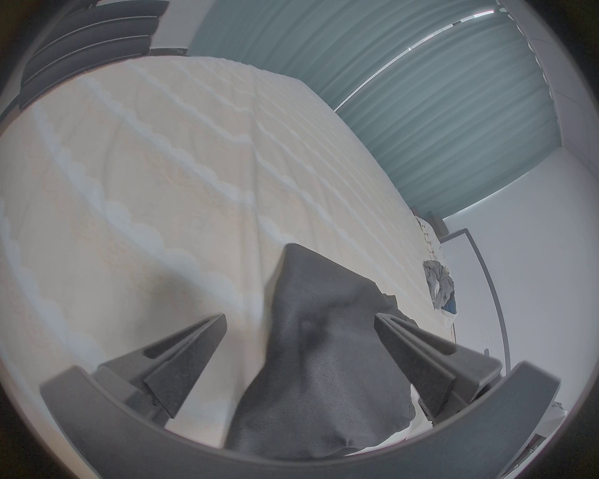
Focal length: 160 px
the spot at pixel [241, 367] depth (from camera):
8.3 cm
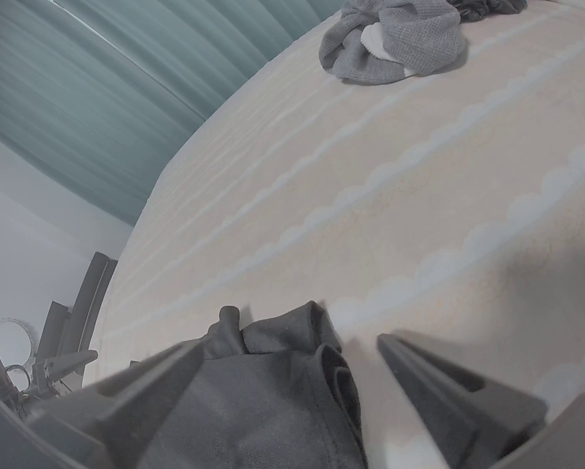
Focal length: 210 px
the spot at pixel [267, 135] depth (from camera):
31.3 cm
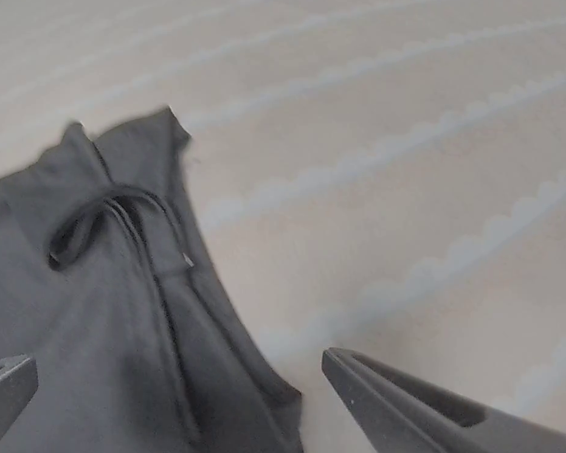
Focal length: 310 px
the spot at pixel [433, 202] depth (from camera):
18.5 cm
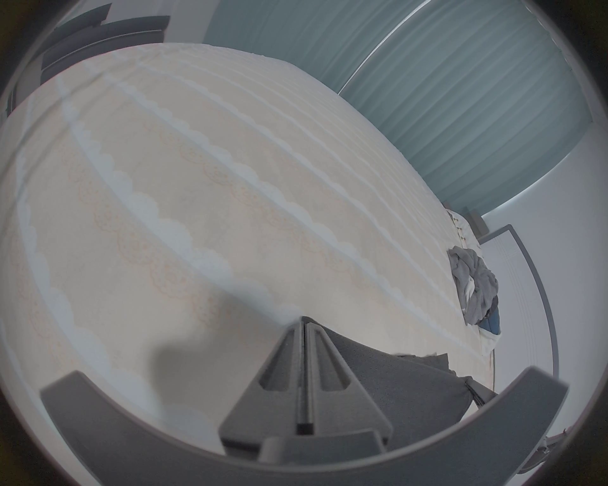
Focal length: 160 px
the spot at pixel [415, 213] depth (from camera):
34.1 cm
